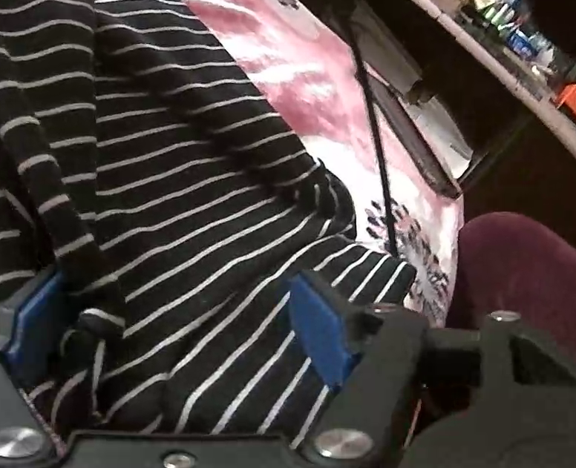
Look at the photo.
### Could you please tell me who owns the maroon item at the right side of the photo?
I'm sorry, but the photo can't show who owns it.

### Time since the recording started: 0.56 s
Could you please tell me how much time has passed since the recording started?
0.56 s have passed since the recording started.

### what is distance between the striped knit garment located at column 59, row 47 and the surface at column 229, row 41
22 centimetres

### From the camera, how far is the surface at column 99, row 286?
15 centimetres

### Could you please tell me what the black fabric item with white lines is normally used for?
Wearing as clothing

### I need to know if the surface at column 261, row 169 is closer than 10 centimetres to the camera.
no

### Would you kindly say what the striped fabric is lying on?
The striped fabric is lying on a pink and white patterned surface.

